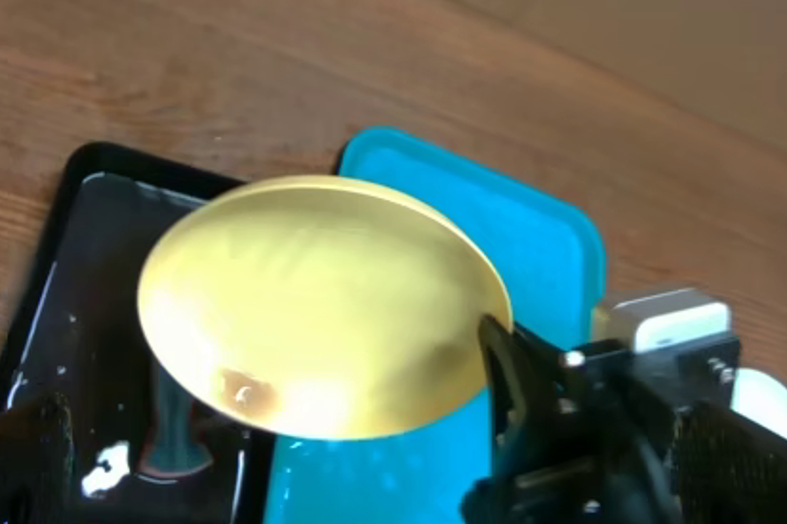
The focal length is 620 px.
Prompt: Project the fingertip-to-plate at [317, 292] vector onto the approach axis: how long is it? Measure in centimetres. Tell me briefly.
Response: 18.7 centimetres or so.

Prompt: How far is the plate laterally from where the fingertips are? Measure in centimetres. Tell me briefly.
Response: 2.9 centimetres left, more or less.

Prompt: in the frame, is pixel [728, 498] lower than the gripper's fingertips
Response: Yes.

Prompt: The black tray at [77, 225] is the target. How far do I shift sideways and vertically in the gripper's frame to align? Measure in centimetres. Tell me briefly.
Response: You'd move 22.4 centimetres left and 14.4 centimetres down.

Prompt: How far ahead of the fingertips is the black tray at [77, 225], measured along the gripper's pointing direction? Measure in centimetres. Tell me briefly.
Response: That'd be 33.7 centimetres.

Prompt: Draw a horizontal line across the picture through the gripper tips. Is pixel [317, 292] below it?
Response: No.

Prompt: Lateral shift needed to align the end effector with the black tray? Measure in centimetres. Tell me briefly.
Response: 22.4 centimetres left, more or less.

